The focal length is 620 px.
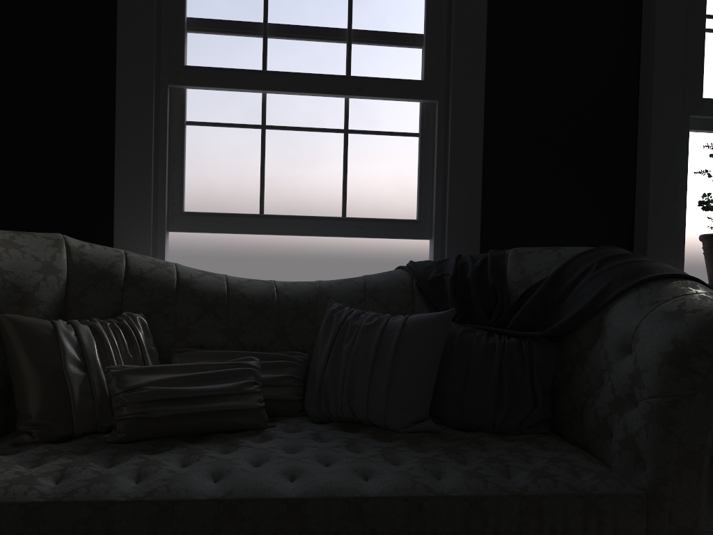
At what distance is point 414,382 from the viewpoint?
221 cm

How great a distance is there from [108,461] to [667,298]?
1789mm

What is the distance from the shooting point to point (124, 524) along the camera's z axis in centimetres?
157

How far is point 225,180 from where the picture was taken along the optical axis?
3.17 metres

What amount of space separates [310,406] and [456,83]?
1842 mm

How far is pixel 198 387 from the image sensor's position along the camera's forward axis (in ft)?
6.75

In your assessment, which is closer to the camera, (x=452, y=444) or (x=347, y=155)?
(x=452, y=444)

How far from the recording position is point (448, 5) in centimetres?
322

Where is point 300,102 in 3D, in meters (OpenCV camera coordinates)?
(-0.29, -0.92, 3.20)

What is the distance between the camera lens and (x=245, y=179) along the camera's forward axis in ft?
10.4

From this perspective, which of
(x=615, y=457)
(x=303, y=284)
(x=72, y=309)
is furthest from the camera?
(x=303, y=284)

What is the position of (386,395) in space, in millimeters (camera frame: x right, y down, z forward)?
(104, 407, 2179)

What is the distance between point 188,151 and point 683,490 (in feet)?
8.48

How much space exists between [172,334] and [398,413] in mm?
969

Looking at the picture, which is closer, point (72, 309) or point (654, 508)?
point (654, 508)

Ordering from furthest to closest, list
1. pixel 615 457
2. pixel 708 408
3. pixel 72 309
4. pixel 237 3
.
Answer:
pixel 237 3 > pixel 72 309 > pixel 615 457 > pixel 708 408

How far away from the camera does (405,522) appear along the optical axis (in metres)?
1.65

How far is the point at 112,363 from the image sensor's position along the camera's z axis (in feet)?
7.01

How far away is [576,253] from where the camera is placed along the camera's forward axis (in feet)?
7.98

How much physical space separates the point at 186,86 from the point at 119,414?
177cm

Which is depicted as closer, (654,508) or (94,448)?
(654,508)

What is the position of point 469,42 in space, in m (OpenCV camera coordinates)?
(0.58, -1.22, 3.19)

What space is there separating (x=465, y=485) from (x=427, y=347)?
63 cm
